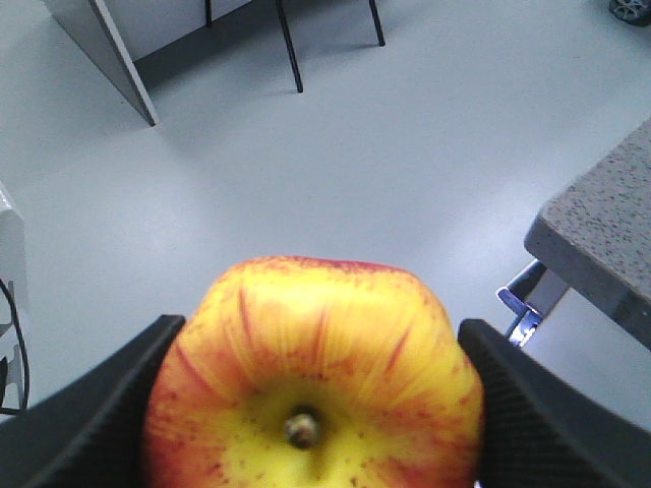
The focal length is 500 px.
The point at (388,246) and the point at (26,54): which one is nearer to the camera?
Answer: Looks like the point at (388,246).
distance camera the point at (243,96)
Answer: Close to 1.63 m.
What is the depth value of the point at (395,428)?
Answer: I'd say 0.09 m.
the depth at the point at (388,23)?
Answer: It's roughly 1.79 m from the lens.
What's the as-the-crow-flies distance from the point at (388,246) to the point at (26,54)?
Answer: My estimate is 1.45 m.
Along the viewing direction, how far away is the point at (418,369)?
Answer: It's 0.09 m away.
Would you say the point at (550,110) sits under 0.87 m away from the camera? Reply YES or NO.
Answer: NO
